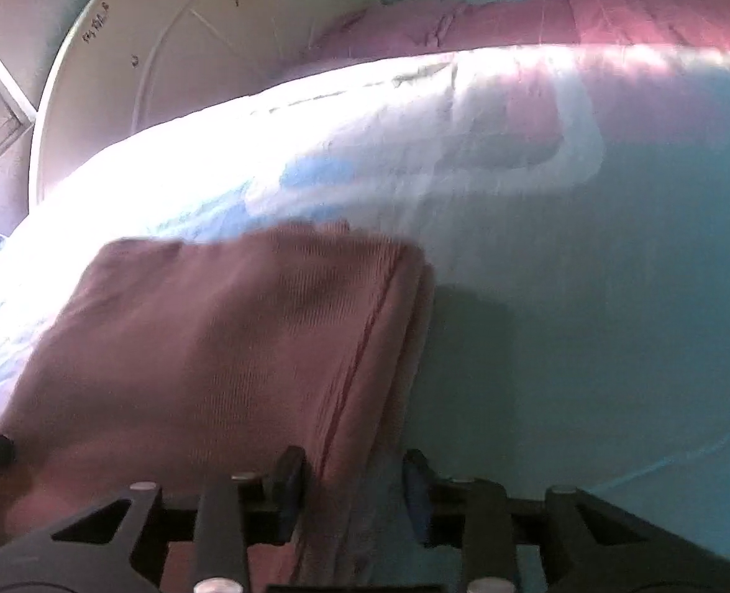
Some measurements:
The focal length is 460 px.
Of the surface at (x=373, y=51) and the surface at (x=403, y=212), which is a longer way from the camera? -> The surface at (x=373, y=51)
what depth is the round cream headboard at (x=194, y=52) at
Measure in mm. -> 1044 millimetres
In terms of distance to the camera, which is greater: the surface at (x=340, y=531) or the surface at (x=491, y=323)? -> The surface at (x=491, y=323)
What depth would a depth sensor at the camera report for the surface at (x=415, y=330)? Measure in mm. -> 169 millimetres
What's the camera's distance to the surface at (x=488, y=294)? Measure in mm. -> 191 millimetres
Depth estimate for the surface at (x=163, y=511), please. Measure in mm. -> 81 millimetres
